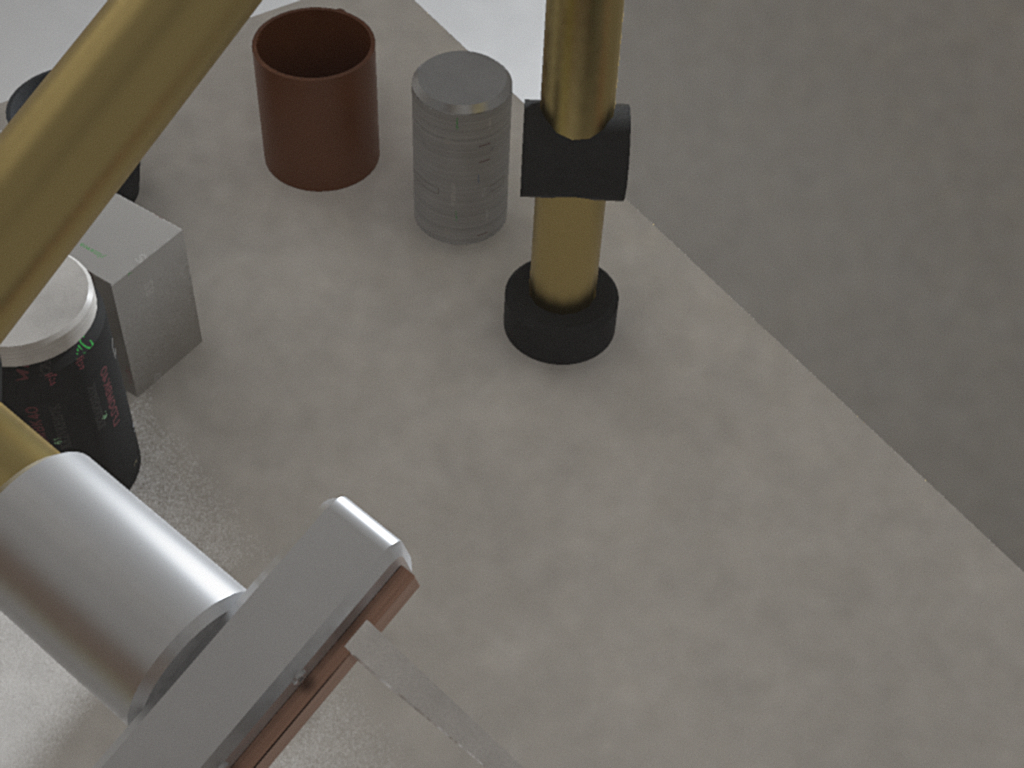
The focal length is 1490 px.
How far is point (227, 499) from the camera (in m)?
0.89
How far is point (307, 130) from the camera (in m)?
1.03
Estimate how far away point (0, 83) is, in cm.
248.9
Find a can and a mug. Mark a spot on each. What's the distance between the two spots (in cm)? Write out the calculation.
Can: pixel (461, 146), depth ≈ 96.9 cm
Mug: pixel (317, 113), depth ≈ 101.9 cm
Offset in the image plane ≈ 10.5 cm
Depth offset = 101.9 - 96.9 = 5.0 cm
Straight-line distance = √(offset in the image plane² + depth offset²) = √(10.5² + 5.0²) = 11.6 cm
